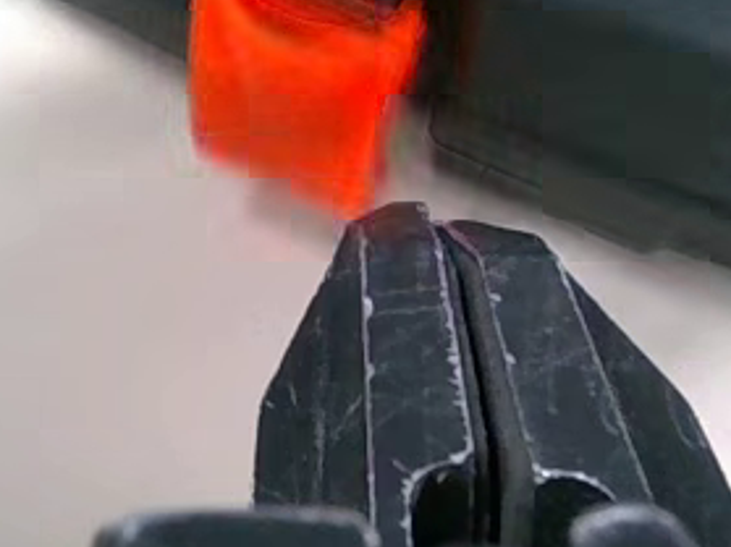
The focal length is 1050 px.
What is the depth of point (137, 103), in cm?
17.0
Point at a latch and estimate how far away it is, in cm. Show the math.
Location: (299, 69)
Edges: (189, 28), (393, 116)
Apparent size = √((393 - 189)² + (116 - 28)²) = 222 px
True size ≈ 2.9 cm
Depth = focal length · true size / apparent size = 1050 · 2.9 / 222 = 13.7 cm
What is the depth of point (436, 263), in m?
0.079
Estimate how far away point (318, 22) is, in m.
0.132
